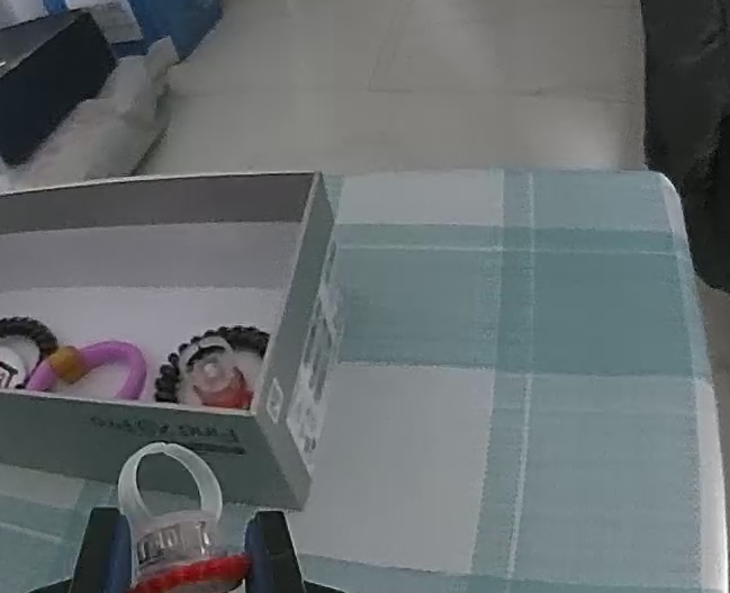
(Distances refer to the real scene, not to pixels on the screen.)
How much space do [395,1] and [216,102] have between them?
1.551 feet

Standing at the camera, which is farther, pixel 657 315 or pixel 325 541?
pixel 657 315

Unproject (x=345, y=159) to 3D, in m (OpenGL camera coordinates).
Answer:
(-0.024, 0.209, -1.051)

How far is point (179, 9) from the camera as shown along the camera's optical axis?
1313 millimetres

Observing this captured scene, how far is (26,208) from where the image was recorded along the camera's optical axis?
0.882 ft

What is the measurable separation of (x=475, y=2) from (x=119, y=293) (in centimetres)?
125.3

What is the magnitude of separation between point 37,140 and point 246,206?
881mm

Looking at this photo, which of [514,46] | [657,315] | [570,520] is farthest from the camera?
[514,46]

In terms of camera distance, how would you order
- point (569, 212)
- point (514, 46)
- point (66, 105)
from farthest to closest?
point (514, 46)
point (66, 105)
point (569, 212)

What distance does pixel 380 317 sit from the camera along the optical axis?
0.27 m

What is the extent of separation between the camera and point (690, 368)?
232 mm

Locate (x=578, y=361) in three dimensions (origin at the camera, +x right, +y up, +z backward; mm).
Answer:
(78, -22, -243)

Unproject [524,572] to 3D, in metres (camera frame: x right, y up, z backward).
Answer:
(0.052, -0.082, -0.198)

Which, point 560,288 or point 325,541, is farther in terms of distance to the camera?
point 560,288

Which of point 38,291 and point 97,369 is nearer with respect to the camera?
point 97,369

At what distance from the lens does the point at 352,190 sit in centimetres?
32.1

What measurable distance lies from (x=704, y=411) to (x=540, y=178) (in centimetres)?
13.0

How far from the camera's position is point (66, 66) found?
1.02m

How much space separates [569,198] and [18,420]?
239mm

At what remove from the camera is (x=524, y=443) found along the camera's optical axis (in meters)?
0.23

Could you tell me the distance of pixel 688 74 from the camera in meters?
0.37

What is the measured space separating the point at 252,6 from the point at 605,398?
147.0 cm

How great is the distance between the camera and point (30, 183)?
955 mm
